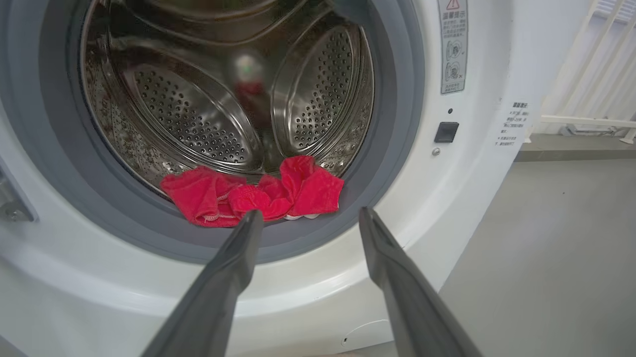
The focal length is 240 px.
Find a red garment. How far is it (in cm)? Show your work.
Position in the image: (212, 196)
Edges: (173, 201), (343, 182)
Size in the image = √((343 − 173)² + (201 − 182)²) = 171 px
Real size ≈ 22.2 cm
Distance = focal length × real size ÷ size in the image = 240 × 22.2 ÷ 171 = 31.2 cm
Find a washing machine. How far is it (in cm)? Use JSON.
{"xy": [411, 80], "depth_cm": 22.7}
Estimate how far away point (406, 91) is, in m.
0.233
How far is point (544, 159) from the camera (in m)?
1.408
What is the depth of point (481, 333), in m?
0.563
